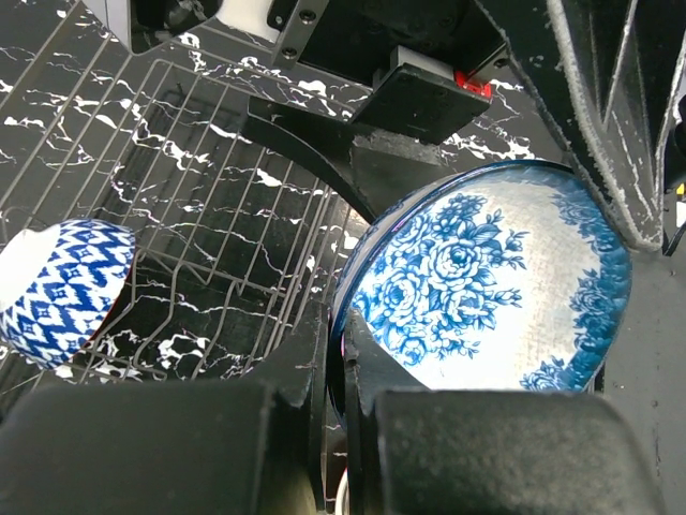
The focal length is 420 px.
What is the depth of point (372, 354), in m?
0.098
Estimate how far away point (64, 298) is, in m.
0.263
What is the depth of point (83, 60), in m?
0.434
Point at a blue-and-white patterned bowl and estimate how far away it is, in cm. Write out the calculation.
Pixel: (62, 273)
Opposite edges: (67, 221), (67, 361)
Size in pixels = 361 - 221 = 140 px
True size ≈ 9.6 cm
Distance from the camera = focal length * true size / size in pixels = 420 * 9.6 / 140 = 28.8 cm
